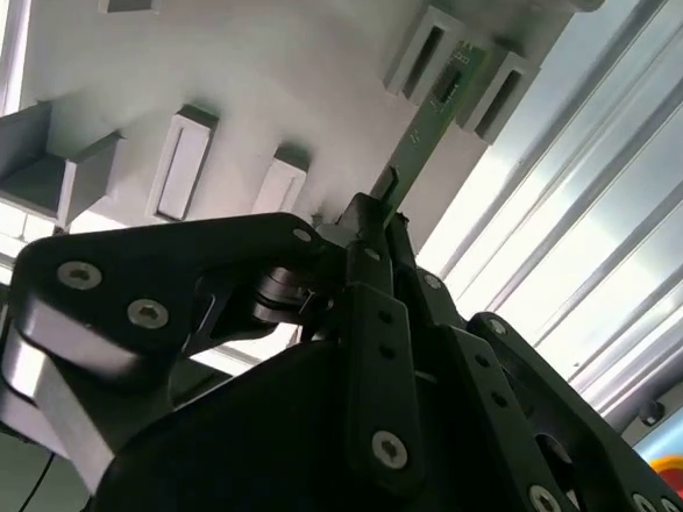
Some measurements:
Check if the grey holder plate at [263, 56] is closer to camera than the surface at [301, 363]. No
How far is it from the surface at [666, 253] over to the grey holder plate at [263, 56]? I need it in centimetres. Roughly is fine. I get 24 cm.
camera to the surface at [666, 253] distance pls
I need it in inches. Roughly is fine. The depth is 10 in.
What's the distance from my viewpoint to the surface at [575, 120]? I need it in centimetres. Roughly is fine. I'd say 22 cm.
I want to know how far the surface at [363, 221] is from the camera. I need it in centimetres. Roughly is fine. Around 14 cm.
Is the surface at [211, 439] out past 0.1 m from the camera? No
